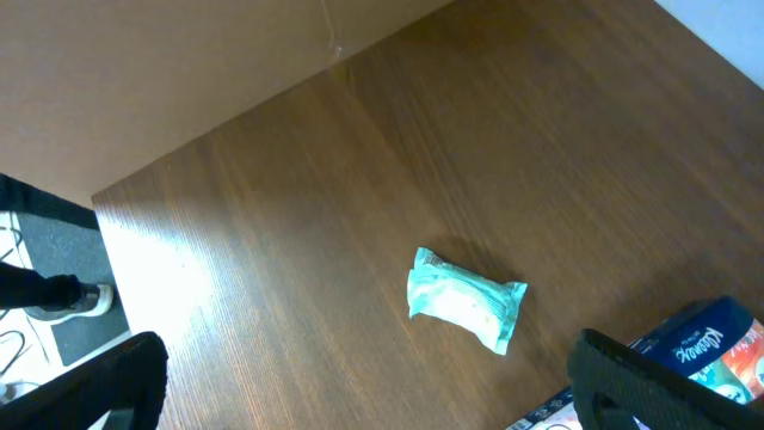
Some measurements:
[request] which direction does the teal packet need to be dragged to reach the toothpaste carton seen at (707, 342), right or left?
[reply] right
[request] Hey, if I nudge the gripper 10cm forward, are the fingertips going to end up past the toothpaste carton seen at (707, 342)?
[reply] no
